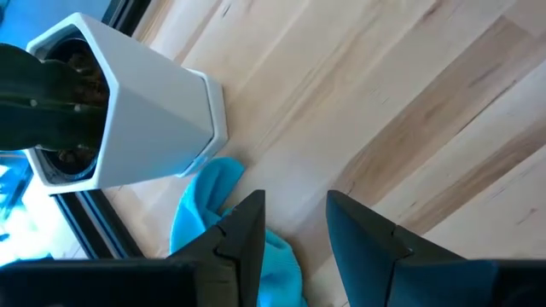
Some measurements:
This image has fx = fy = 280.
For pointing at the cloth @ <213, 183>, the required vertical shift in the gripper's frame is down.
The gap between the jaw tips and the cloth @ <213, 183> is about 20.5 cm.
